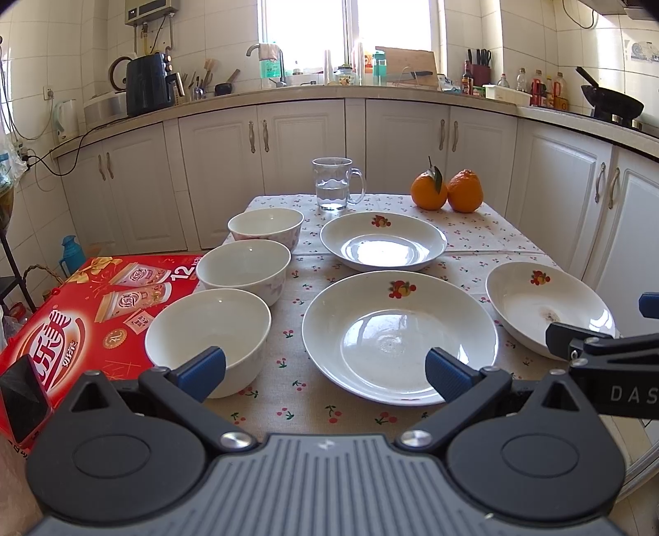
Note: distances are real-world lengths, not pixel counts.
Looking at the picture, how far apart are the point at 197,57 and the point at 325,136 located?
3.326 feet

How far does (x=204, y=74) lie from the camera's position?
1367 millimetres

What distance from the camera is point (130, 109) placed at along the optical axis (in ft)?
3.515

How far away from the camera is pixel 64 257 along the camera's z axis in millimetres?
1125

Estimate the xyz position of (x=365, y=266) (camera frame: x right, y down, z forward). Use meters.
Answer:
(0.046, -0.013, 0.362)

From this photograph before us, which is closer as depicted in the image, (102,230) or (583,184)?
(583,184)

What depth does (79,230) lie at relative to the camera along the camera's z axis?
138.5 centimetres

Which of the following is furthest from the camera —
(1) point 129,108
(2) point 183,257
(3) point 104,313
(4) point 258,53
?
(4) point 258,53

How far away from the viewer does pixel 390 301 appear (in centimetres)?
33.6

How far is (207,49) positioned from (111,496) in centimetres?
197.3

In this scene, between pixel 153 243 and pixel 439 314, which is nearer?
pixel 439 314

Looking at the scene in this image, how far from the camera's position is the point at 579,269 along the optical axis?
0.852 metres

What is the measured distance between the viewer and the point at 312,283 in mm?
388

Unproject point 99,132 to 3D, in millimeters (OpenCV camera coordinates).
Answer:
(-1123, -711, 1080)

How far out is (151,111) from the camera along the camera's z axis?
107.9 centimetres

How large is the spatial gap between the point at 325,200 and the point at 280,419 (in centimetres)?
46.0

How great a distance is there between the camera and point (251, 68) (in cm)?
141.1

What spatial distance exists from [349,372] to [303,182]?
3.869 ft

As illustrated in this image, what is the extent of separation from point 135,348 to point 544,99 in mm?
1958

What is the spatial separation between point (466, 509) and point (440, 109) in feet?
4.647

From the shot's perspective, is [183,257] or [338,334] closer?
[338,334]

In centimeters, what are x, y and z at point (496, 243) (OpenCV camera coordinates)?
(30.2, -6.0, 48.4)

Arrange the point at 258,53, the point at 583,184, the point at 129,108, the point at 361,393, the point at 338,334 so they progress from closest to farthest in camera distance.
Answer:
the point at 361,393, the point at 338,334, the point at 583,184, the point at 129,108, the point at 258,53
